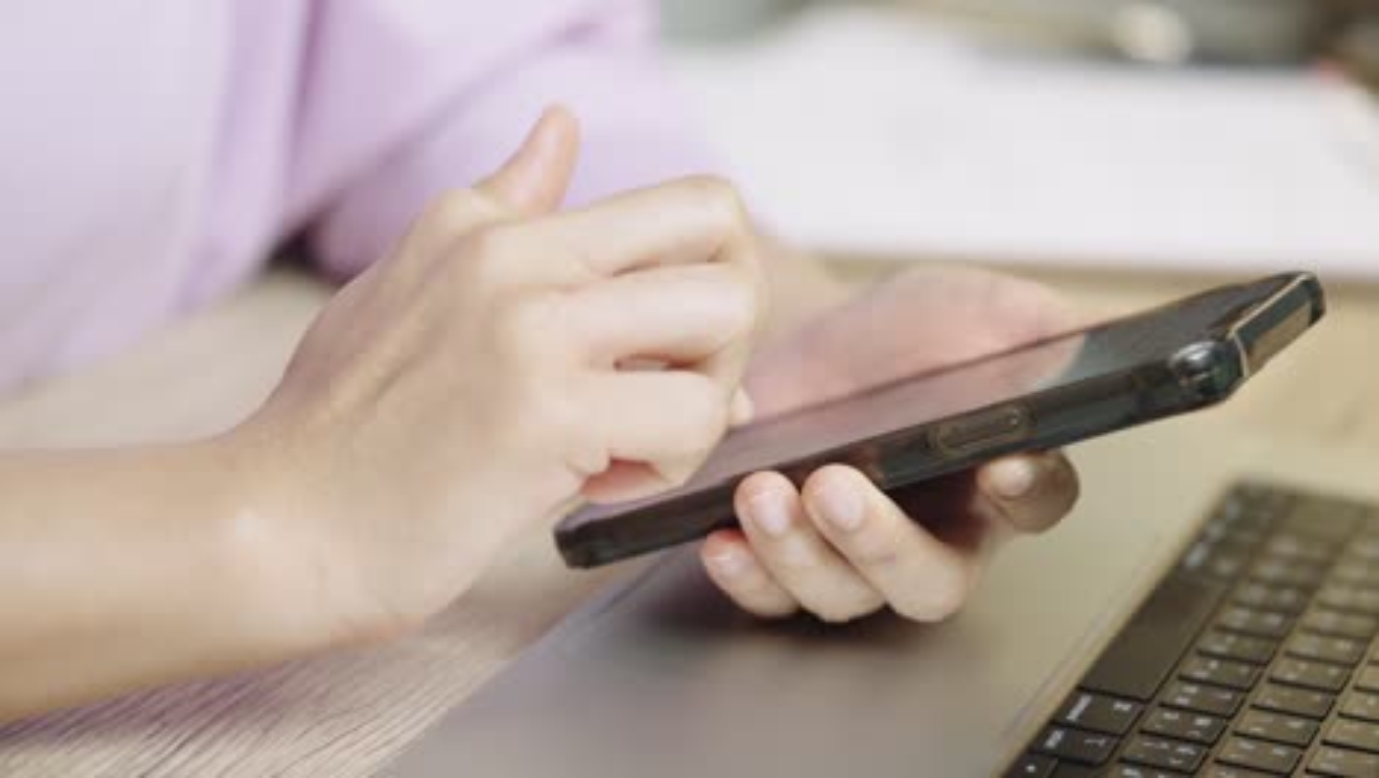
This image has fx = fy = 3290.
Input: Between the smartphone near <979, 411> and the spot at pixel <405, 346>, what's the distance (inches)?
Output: 4.3 inches
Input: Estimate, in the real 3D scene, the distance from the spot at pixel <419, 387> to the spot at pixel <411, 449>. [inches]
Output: 0.5 inches
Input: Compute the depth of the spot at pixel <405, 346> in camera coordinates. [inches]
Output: 24.7 inches
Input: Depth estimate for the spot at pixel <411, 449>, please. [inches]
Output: 24.5 inches
